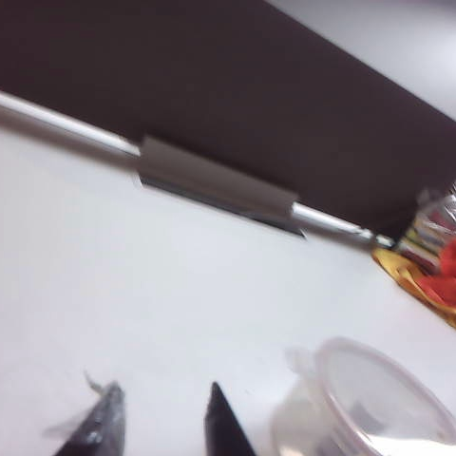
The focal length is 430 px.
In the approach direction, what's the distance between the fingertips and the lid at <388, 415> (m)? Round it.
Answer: 0.19
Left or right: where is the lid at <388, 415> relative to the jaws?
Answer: right
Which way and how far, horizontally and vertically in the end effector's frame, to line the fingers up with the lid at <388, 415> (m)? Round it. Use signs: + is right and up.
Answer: [0.17, -0.25]
